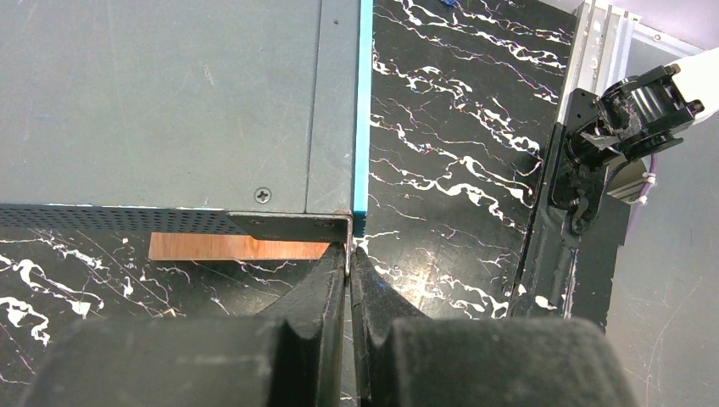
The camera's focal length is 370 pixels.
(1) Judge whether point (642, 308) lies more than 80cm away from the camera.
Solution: No
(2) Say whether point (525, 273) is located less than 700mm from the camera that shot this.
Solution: Yes
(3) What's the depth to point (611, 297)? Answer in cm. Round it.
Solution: About 46cm
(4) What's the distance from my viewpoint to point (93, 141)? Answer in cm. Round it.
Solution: About 12cm
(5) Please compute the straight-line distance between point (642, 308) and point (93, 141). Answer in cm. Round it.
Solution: About 59cm
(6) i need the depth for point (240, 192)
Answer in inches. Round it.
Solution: About 5in
